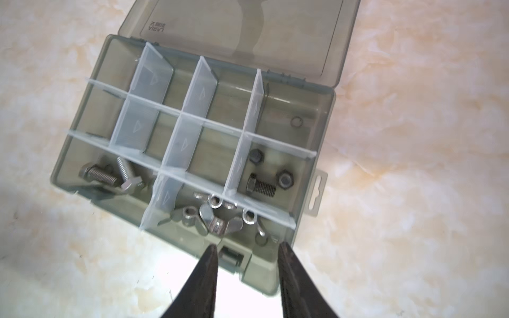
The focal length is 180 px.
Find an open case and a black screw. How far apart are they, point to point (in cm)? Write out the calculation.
Open case: at (256, 275), depth ≈ 18.1 cm
Black screw: at (261, 187), depth ≈ 20.6 cm
Difference across the image ≈ 7.9 cm
Depth difference = 20.6 - 18.1 = 2.5 cm
Straight-line distance = √(difference across the image² + depth difference²) = √(7.9² + 2.5²) = 8.3 cm
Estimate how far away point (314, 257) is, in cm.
20.5
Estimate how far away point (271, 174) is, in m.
0.222
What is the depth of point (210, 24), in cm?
26.7
